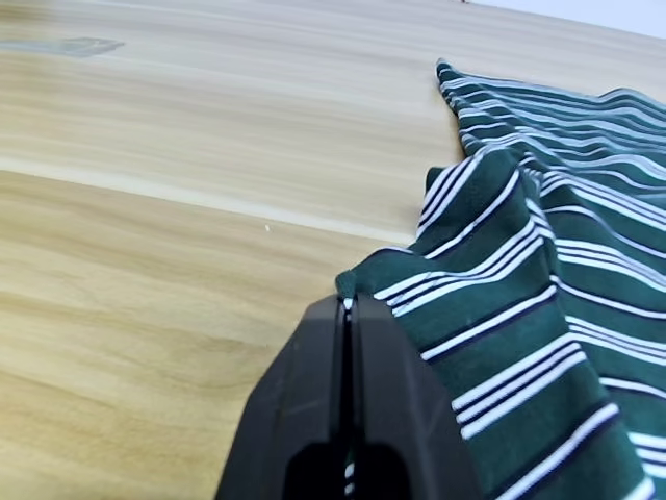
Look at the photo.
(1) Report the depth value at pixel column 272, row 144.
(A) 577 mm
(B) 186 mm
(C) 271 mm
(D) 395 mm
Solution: (B)
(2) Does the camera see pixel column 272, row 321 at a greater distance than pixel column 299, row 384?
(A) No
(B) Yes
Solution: (B)
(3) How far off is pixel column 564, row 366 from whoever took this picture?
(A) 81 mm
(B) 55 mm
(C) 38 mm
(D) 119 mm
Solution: (A)
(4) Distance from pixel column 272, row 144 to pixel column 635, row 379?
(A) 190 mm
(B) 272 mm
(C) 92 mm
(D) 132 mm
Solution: (A)
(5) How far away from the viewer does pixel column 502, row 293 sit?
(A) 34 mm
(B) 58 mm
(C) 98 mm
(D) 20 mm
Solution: (C)
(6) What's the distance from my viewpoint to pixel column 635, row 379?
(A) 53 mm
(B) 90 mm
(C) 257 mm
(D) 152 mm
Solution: (B)
